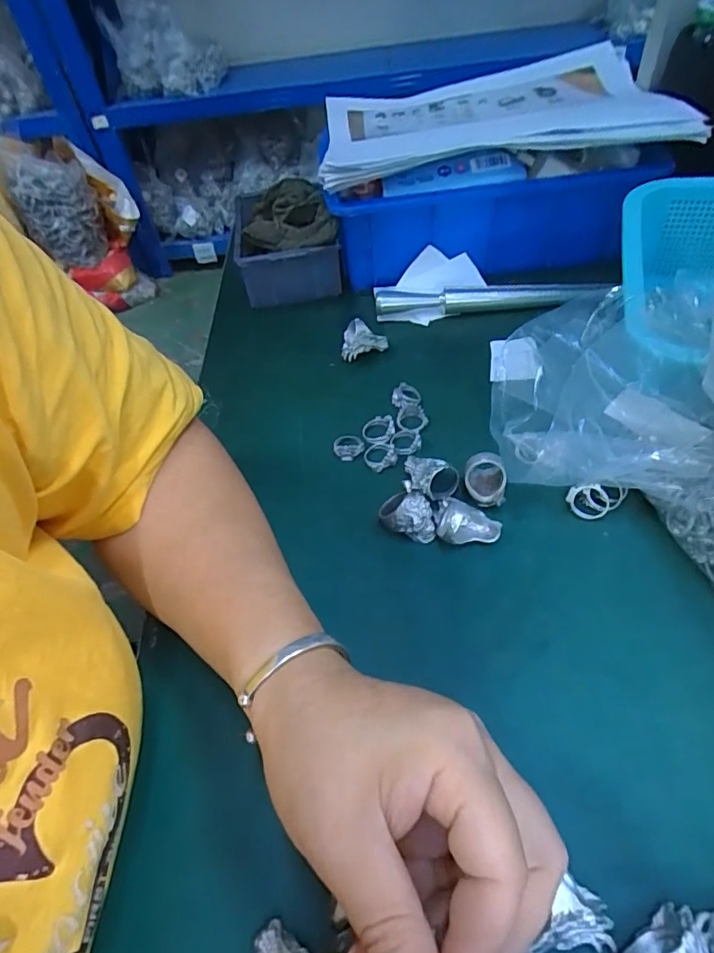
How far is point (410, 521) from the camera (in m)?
0.300
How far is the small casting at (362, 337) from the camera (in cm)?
42.4
